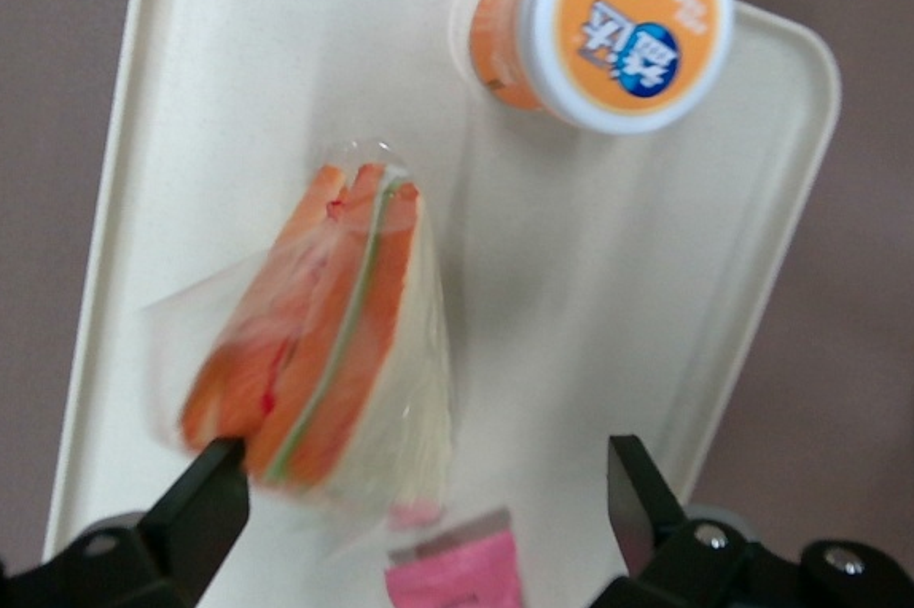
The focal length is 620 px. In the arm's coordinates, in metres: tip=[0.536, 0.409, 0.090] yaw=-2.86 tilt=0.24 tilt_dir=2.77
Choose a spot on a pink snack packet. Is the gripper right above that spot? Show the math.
Pink snack packet: pixel (473, 576)
Going straight down, the gripper lands at: (429, 422)
Error right in the picture ≈ 0.023 m
Error up in the picture ≈ -0.119 m
Picture right, in the arm's axes = (cos(yaw), sin(yaw)) = (cos(-2.86), sin(-2.86)) = (-0.961, -0.278)
Picture up, in the arm's axes = (-sin(yaw), cos(yaw)) = (0.278, -0.961)
Move = error right · picture right + error up · picture up = 0.023 · (-0.961, -0.278) + (-0.119) · (0.278, -0.961) = (-0.055, 0.108) m
New position = tip + move = (0.536, 0.409) + (-0.055, 0.108) = (0.481, 0.517) m
Length of the move = √((-0.055)² + 0.108²) = 0.121 m
Lined up (within 0.02 m)? 0.121 ≥ 0.02, so no
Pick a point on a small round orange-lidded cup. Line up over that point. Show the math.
Small round orange-lidded cup: pixel (604, 35)
Going straight down, the gripper lands at: (429, 422)
Error right in the picture ≈ 0.048 m
Error up in the picture ≈ 0.098 m
Picture right, in the arm's axes = (cos(yaw), sin(yaw)) = (cos(-2.86), sin(-2.86)) = (-0.961, -0.278)
Picture up, in the arm's axes = (-sin(yaw), cos(yaw)) = (0.278, -0.961)
Move = error right · picture right + error up · picture up = 0.048 · (-0.961, -0.278) + 0.098 · (0.278, -0.961) = (-0.019, -0.108) m
New position = tip + move = (0.536, 0.409) + (-0.019, -0.108) = (0.517, 0.301) m
Length of the move = √((-0.019)² + (-0.108)²) = 0.110 m
Already lined up (within 0.02 m)? 0.110 ≥ 0.02, so no
